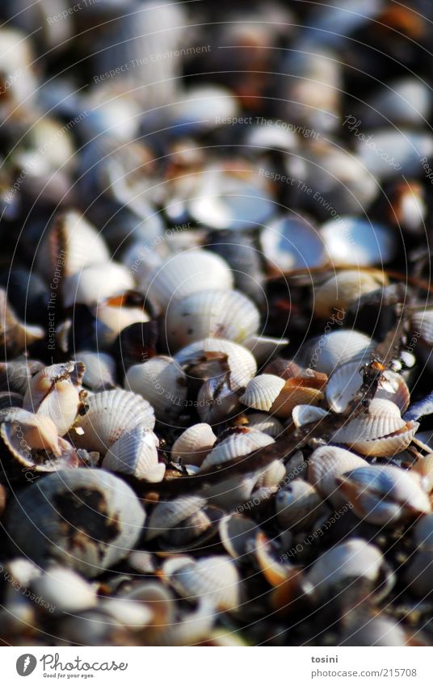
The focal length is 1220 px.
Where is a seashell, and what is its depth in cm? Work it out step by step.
Location: (76, 520)
Opposite edges: (6, 522), (144, 519)
Apparent size = √((144 − 6)² + (522 − 519)²) = 138 px
Real size ≈ 3.9 cm
Distance from the camera = focal length × real size ÷ apparent size = 1220 × 3.9 ÷ 138 = 34.5 cm
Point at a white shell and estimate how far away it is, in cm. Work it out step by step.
Location: (210, 317)
Opposite edges: (163, 324), (258, 312)
Apparent size = √((258 − 163)² + (324 − 312)²) = 96 px
Real size ≈ 3.2 cm
Distance from the camera = focal length × real size ÷ apparent size = 1220 × 3.2 ÷ 96 = 40.7 cm
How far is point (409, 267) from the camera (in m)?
0.441
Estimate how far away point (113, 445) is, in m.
0.367
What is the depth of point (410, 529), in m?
0.336
